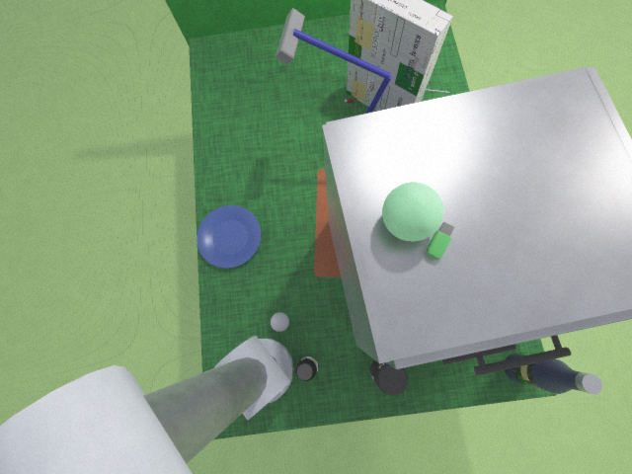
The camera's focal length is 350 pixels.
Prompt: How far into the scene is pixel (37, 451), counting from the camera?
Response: 21.9 cm

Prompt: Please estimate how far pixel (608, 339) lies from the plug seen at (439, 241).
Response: 151.7 cm

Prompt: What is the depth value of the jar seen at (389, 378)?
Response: 65.0 cm

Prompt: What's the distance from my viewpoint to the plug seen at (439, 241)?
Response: 40.1 cm

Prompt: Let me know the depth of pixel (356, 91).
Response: 92.8 cm

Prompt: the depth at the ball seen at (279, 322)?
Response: 77.7 cm

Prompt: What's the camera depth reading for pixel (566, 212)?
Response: 41.4 cm

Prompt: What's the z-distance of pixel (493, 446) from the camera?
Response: 133.9 cm

